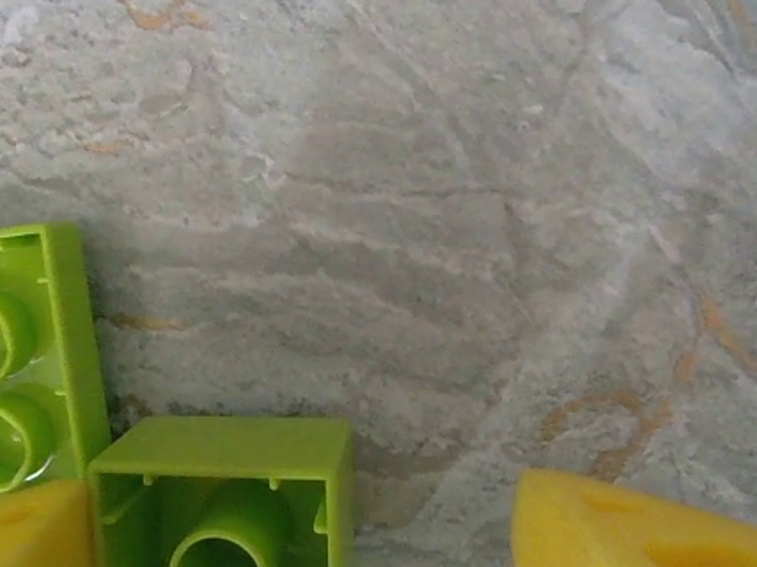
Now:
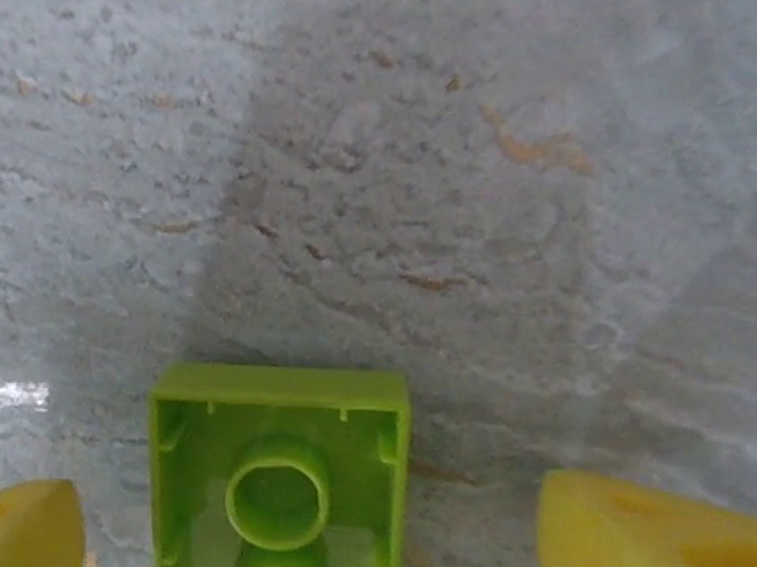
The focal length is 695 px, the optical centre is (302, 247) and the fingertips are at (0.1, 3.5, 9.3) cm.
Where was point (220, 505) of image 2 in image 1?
out of view
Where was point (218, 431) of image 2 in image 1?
out of view
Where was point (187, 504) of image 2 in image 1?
out of view
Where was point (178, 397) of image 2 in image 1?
out of view
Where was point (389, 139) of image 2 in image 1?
[47, 32]
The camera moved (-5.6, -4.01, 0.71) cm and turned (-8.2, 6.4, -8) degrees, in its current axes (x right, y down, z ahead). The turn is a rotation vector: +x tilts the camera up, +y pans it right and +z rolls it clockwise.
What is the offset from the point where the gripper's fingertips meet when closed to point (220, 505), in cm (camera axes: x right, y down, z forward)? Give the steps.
In image 1: out of view, so can't triangulate
Estimated depth ≈ 9.4 cm
Right of the camera = (x − centre x) × depth ÷ focal length = (220 − 302) × 9.4 ÷ 695 = -1.1 cm
Down from the camera = (y − centre y) × depth ÷ focal length = (505 − 247) × 9.4 ÷ 695 = 3.5 cm
From the fingertips = (right, down, depth) − fingertips = (-1.1, 3.5, 9.4) − (0.1, 3.5, 9.3) = (-1.2, 0.0, 0.1) cm
Between the fingers? yes
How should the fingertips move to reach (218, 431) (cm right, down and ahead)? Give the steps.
In image 1: out of view, so can't triangulate
Estimated depth ≈ 9.2 cm
Right of the camera = (x − centre x) × depth ÷ focal length = (218 − 302) × 9.2 ÷ 695 = -1.1 cm
Down from the camera = (y − centre y) × depth ÷ focal length = (431 − 247) × 9.2 ÷ 695 = 2.4 cm
From the fingertips = (right, down, depth) − fingertips = (-1.1, 2.4, 9.2) − (0.1, 3.5, 9.3) = (-1.2, -1.1, -0.1) cm
Between the fingers? maybe
